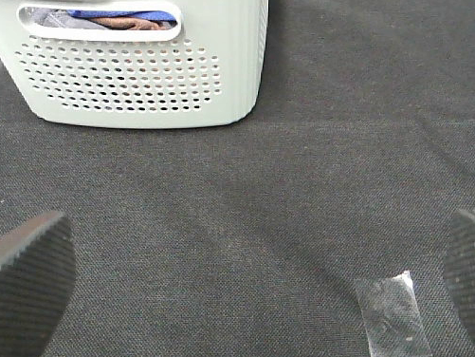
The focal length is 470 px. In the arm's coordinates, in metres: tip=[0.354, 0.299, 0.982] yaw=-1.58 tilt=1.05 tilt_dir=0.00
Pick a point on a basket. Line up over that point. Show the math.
Basket: at (191, 75)
Where the gripper would land: below the image
Gap right in the image ≈ -0.059 m
Gap up in the image ≈ 0.237 m
Image right, in the arm's axes = (cos(yaw), sin(yaw)) = (cos(-1.58), sin(-1.58)) = (-0.009, -1.000)
Image up, in the arm's axes = (-sin(yaw), cos(yaw)) = (1.000, -0.009)
Move = gap right × image right + gap up × image up = -0.059 × (-0.009, -1.000) + 0.237 × (1.000, -0.009) = (0.238, 0.057) m
Goal = tip + move = (0.354, 0.299) + (0.238, 0.057) = (0.592, 0.356) m
Distance to move = √(0.238² + 0.057²) = 0.245 m
Lined up before the move (within 0.02 m)? 0.245 ≥ 0.02, so no
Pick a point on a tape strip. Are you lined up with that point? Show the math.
Tape strip: at (399, 347)
Where the gripper would land: below the image
Gap right in the image ≈ 0.101 m
Gap up in the image ≈ 0.039 m
Image right, in the arm's axes = (cos(yaw), sin(yaw)) = (cos(-1.58), sin(-1.58)) = (-0.009, -1.000)
Image up, in the arm's axes = (-sin(yaw), cos(yaw)) = (1.000, -0.009)
Move = gap right × image right + gap up × image up = 0.101 × (-0.009, -1.000) + 0.039 × (1.000, -0.009) = (0.038, -0.101) m
Goal = tip + move = (0.354, 0.299) + (0.038, -0.101) = (0.392, 0.198) m
Distance to move = √(0.038² + (-0.101)²) = 0.108 m
Lined up (within 0.02 m)? 0.108 ≥ 0.02, so no
